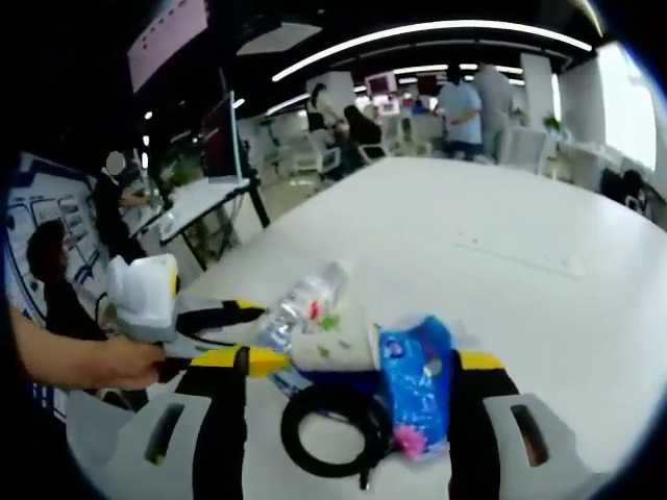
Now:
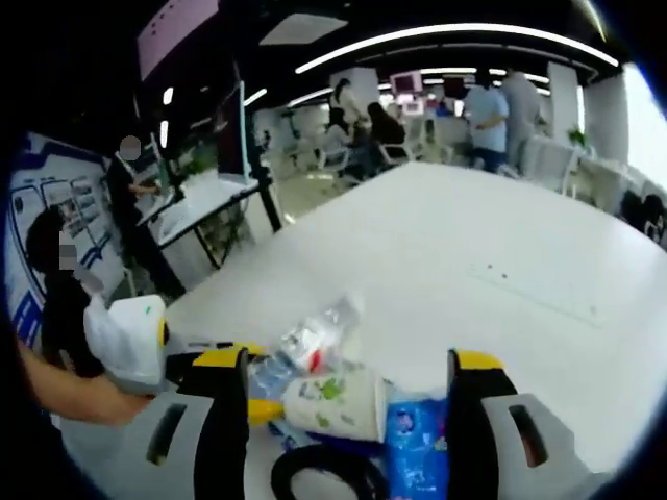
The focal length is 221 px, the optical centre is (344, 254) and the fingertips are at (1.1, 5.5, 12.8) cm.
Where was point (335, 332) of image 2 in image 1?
[328, 289]
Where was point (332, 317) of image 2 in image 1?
[325, 277]
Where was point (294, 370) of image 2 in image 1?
[295, 323]
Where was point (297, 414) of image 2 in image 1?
[300, 350]
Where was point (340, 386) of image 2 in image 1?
[336, 318]
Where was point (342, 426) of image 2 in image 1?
[341, 353]
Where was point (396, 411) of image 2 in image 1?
[387, 340]
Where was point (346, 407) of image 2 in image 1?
[343, 335]
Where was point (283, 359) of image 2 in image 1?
[284, 320]
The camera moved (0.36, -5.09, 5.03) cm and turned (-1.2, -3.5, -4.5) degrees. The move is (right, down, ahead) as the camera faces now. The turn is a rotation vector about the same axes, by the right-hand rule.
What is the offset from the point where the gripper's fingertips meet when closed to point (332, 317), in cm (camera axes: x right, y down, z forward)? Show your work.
Match in image 1: (325, 277)
Lens distortion: small
With the camera's turn undone = (325, 277) rotated by (1.2, 3.5, 4.5) degrees = (337, 271)
Parallax in y = 271 − 317 = -46 px
Pixels from centre = 271 − 254 = 17 px
Depth = (focal length × move down − pixels from centre × move ahead) / parallax = (221 × (-5.09) − 17 × 5.03) / (-46) = (-1124.89 − 85.51) / (-46) = -1210.4 / (-46) = 26.3 cm
Right of the camera ≈ -1.5 cm
Down from the camera ≈ 7.8 cm
Offset = (right, down, depth) − fingertips = (-1.5, 7.8, 26.3) − (1.1, 5.5, 12.8) = (-2.6, 2.3, 13.5) cm
Would the fingertips close on that exact spot? no
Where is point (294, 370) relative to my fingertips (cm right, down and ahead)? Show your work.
Match in image 1: (295, 323)
Lens distortion: too large to triangulate
Depth by eye ≈ 23.7 cm
Right of the camera ≈ -6.1 cm
Down from the camera ≈ 14.1 cm
Offset = (right, down, depth) − fingertips = (-6.1, 14.1, 23.7) − (1.1, 5.5, 12.8) = (-7.2, 8.6, 10.9) cm
Would the fingertips close on that exact spot? no
